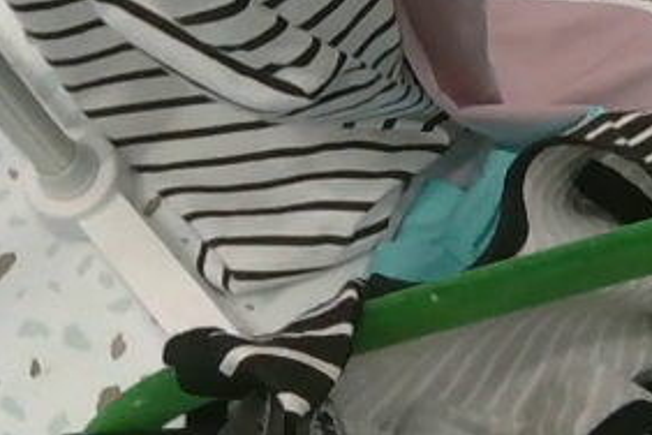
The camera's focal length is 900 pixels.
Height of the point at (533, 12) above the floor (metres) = 0.017
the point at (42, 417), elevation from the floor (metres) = 0.000
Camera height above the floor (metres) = 0.452
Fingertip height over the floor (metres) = 0.308
